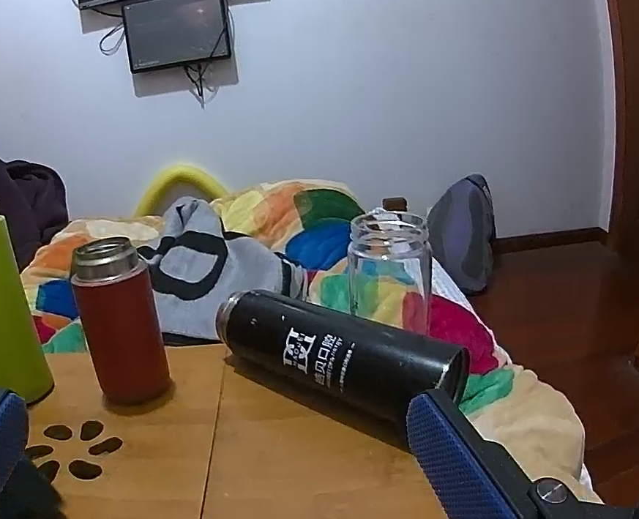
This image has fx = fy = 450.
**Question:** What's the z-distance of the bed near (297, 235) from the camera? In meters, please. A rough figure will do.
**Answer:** It's 0.94 m away.

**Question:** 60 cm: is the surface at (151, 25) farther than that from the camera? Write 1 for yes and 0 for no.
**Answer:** 1

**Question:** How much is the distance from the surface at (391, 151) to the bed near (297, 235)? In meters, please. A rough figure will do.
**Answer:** I get 1.07 m.

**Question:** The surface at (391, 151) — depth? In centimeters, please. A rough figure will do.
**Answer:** Depth: 187 cm.

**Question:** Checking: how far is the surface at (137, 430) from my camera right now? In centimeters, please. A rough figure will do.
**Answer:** It's 30 cm away.

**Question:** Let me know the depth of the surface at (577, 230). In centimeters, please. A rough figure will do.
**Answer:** Maybe 216 cm.

